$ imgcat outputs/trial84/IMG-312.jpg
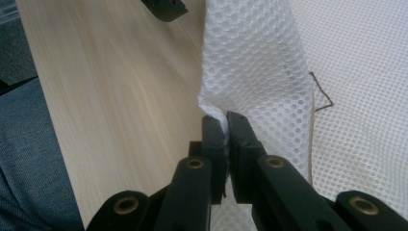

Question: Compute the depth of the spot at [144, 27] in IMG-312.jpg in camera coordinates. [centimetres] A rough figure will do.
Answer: 20 centimetres.

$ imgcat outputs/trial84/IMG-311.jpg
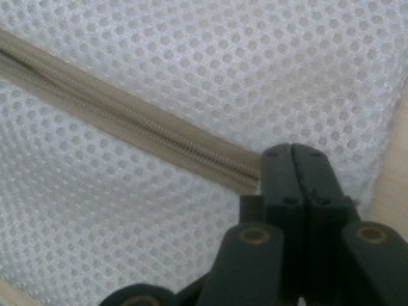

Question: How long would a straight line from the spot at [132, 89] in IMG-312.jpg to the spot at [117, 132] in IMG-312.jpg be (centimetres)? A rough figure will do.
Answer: 4 centimetres.

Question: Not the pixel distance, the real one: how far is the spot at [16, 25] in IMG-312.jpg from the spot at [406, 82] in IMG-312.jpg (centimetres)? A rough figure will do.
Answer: 140 centimetres.

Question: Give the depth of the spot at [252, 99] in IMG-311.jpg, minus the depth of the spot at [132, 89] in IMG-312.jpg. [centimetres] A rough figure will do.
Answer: -8 centimetres.

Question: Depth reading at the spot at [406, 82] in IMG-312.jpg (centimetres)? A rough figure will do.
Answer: 18 centimetres.

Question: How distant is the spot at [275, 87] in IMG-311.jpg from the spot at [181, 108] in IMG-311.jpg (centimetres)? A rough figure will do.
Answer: 3 centimetres.

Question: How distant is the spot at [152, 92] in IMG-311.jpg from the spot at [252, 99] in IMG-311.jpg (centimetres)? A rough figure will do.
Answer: 3 centimetres.

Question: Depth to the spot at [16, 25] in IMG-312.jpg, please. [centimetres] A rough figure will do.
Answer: 99 centimetres.

